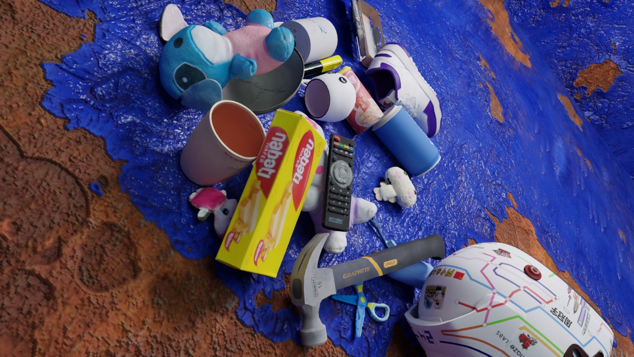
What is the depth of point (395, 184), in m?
0.87
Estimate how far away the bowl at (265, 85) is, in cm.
72.6
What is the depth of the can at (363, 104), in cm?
90.6
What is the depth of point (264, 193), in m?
0.56
